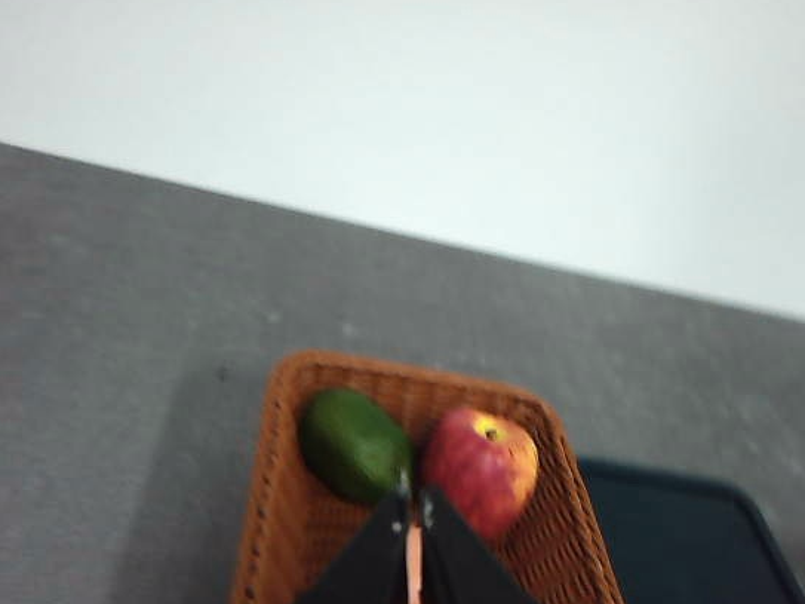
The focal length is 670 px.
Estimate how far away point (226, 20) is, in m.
0.599
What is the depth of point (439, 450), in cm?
39.8
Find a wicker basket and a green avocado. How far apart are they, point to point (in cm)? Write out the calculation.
Wicker basket: pixel (298, 524), depth ≈ 38.3 cm
Green avocado: pixel (353, 447), depth ≈ 39.5 cm
Offset across the image ≈ 5.2 cm
Depth offset = 39.5 - 38.3 = 1.2 cm
Total distance = √(offset across the image² + depth offset²) = √(5.2² + 1.2²) = 5.3 cm
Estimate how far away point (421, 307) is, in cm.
63.5
